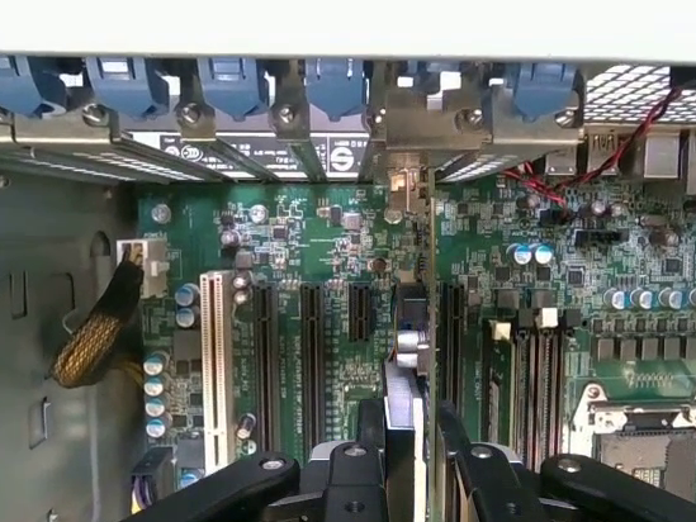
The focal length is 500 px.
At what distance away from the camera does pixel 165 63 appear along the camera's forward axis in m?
0.102

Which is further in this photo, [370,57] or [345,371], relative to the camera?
[345,371]

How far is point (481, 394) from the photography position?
223 millimetres

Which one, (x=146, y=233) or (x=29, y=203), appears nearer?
(x=29, y=203)

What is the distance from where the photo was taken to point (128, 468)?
22.0 cm

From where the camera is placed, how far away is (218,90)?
0.095 metres

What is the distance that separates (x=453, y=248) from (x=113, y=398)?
15.6 centimetres

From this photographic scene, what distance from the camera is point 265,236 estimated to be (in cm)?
21.9

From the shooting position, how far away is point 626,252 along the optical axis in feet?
0.721

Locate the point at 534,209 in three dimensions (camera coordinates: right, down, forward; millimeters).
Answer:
(83, -23, 217)

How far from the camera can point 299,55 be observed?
0.219ft

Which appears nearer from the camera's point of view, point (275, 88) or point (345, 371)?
point (275, 88)

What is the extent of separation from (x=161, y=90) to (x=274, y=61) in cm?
2.3

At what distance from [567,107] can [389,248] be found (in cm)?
11.9

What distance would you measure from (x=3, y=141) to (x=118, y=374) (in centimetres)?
12.9

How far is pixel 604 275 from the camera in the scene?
0.221 m

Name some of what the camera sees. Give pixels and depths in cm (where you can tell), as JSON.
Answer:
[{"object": "green motherboard", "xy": [308, 257], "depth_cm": 22.0}, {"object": "CPU socket", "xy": [643, 439], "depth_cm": 22.3}, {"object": "gpu", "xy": [407, 333]}]

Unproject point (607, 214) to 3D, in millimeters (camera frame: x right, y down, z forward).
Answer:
(112, -20, 210)
